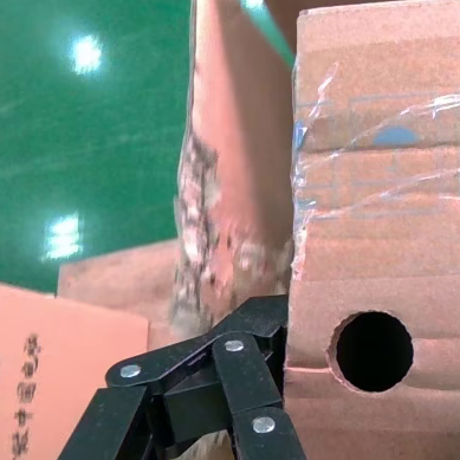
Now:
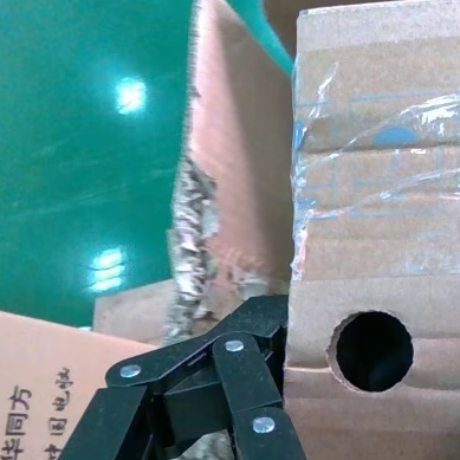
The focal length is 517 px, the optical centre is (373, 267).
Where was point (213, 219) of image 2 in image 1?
[215, 189]
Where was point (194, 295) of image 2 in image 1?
[199, 259]
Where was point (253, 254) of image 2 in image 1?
[249, 222]
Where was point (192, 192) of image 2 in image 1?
[196, 164]
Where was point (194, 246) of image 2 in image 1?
[199, 212]
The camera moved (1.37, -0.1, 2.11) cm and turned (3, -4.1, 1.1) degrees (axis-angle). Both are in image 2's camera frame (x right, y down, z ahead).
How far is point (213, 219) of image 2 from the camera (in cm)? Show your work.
In image 1: (215, 189)
Lens distortion: small
With the camera's turn undone = (215, 189) rotated by (-3, 4.1, -1.1) degrees = (254, 220)
Shift in x = 254 - 213 = 41 px
Pixels from centre = 254 - 373 = -119 px
Depth = (focal length · move right - pixels from centre · move ahead) / shift = (517 · 1.37 - (-119) · 2.11) / 41 = (708.29 - (-251.09)) / 41 = 959.38 / 41 = 23.4 cm
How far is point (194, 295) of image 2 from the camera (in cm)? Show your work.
In image 1: (199, 259)
Lens distortion: small
With the camera's turn undone = (199, 259) rotated by (-3, 4.1, -1.1) degrees = (239, 289)
Shift in x = 239 - 194 = 45 px
Pixels from centre = 239 - 373 = -134 px
Depth = (focal length · move right - pixels from centre · move ahead) / shift = (517 · 1.37 - (-134) · 2.11) / 45 = (708.29 - (-282.74)) / 45 = 991.03 / 45 = 22.0 cm
